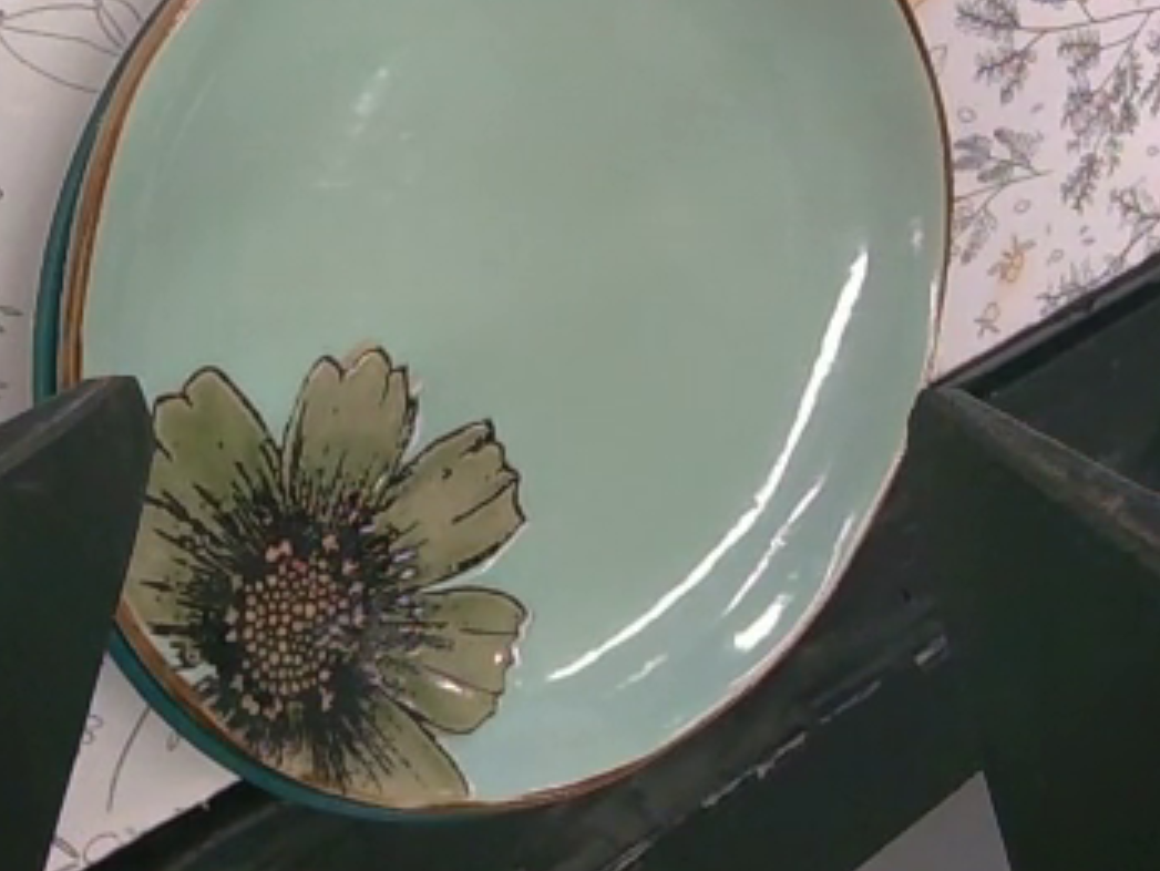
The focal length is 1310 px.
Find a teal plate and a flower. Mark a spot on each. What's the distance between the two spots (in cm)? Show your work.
Teal plate: at (506, 207), depth ≈ 25.6 cm
Flower: at (300, 556), depth ≈ 23.8 cm
Difference across the image ≈ 7.4 cm
Depth difference = 25.6 − 23.8 = 1.8 cm
Straight-line distance = √(difference across the image² + depth difference²) = √(7.4² + 1.8²) = 7.6 cm
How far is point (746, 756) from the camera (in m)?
0.339
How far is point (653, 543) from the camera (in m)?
0.283
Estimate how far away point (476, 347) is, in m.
0.257
